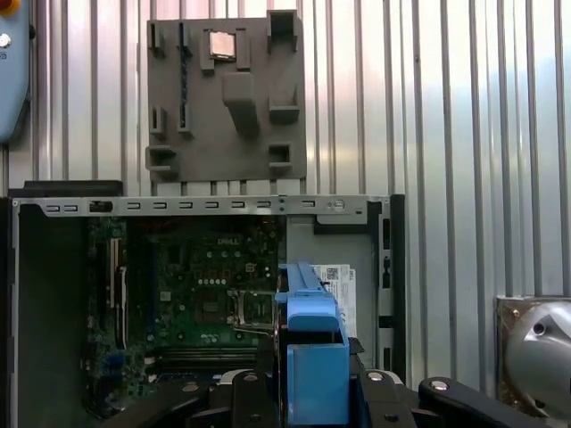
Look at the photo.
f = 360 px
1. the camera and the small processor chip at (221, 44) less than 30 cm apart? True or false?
False.
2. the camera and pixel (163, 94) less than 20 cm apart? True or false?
False.
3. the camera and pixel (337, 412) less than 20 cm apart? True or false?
True.
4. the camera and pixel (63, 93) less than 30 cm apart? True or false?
False.
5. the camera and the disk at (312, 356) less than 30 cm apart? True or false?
True.
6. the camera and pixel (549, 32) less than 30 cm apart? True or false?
False.
